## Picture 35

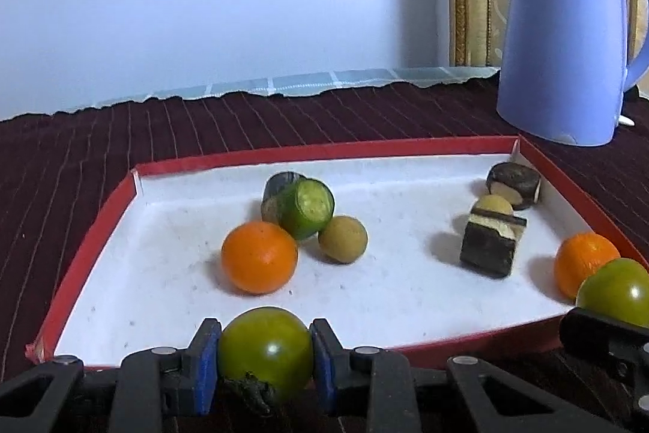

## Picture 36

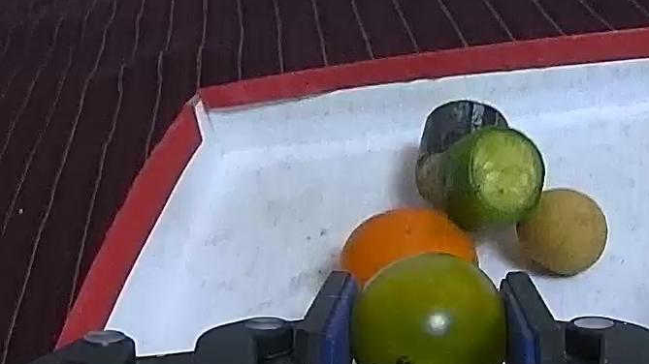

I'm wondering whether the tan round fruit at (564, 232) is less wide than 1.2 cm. no
